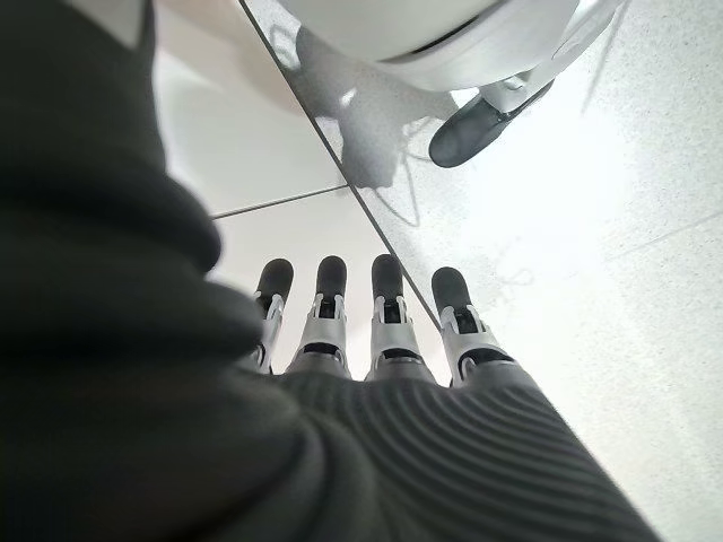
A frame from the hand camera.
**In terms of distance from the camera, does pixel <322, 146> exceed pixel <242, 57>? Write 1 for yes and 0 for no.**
1

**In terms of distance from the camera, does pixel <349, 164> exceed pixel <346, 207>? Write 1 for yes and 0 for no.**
1

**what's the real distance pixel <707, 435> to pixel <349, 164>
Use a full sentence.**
The straight-line distance between pixel <707, 435> and pixel <349, 164> is 671 mm.

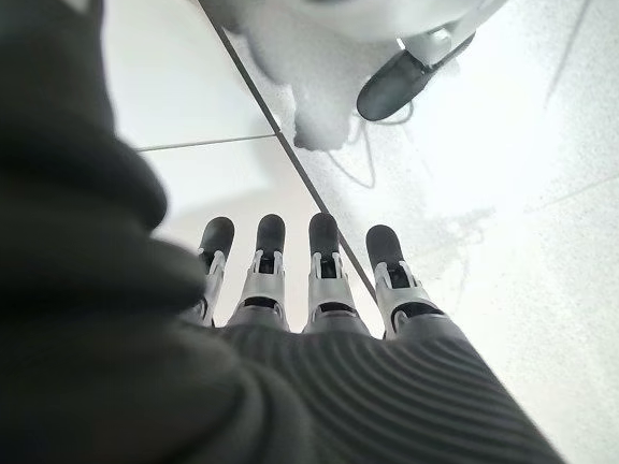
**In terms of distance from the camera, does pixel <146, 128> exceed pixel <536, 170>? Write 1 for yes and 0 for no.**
0

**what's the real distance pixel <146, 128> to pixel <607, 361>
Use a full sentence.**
The straight-line distance between pixel <146, 128> and pixel <607, 361> is 691 mm.

